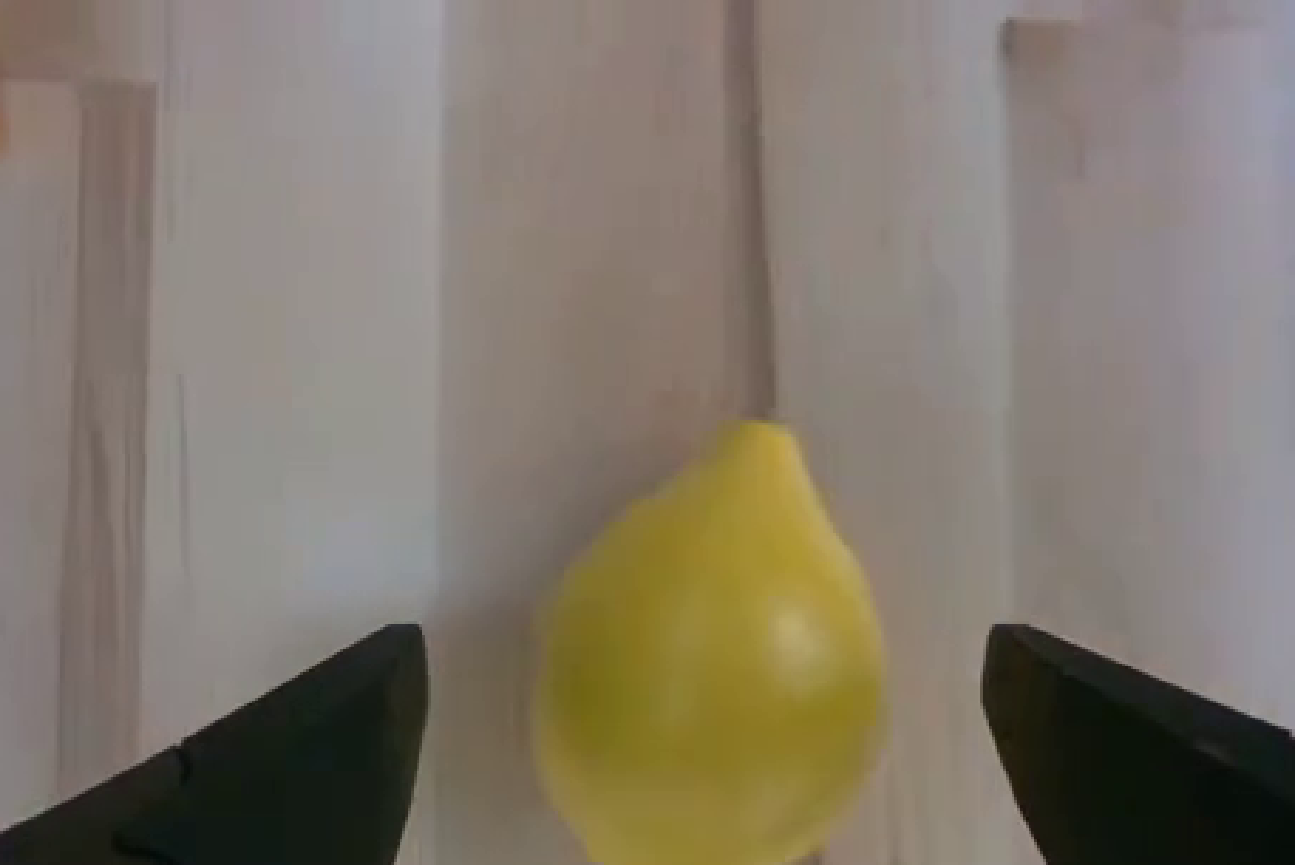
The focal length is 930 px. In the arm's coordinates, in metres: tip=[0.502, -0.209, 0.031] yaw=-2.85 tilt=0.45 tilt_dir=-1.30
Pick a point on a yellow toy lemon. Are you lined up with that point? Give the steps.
Yellow toy lemon: at (709, 676)
Going straight down, the gripper lands at: (730, 666)
Gap right in the image ~ -0.002 m
Gap up in the image ~ -0.001 m
Image right, in the arm's axes = (cos(yaw), sin(yaw)) = (cos(-2.85), sin(-2.85)) = (-0.958, -0.287)
Image up, in the arm's axes = (-sin(yaw), cos(yaw)) = (0.287, -0.958)
Move = gap right * image right + gap up * image up = -0.002 * (-0.958, -0.287) + (-0.001) * (0.287, -0.958) = (0.002, 0.002) m
Target = tip + move = (0.502, -0.209) + (0.002, 0.002) = (0.504, -0.207) m
Distance to move = sqrt(0.002**2 + 0.002**2) = 0.003 m
Lined up (within 0.02 m)? 0.003 < 0.02, so yes
